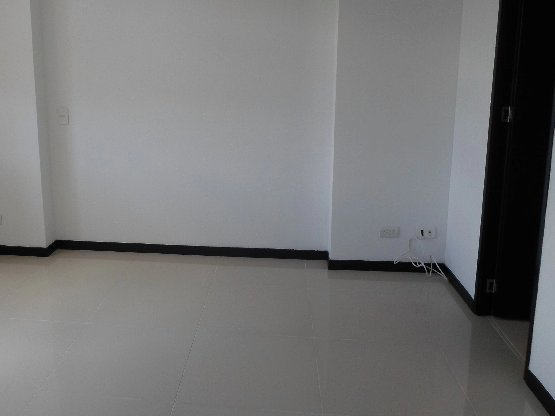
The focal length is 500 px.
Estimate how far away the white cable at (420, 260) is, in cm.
324.7
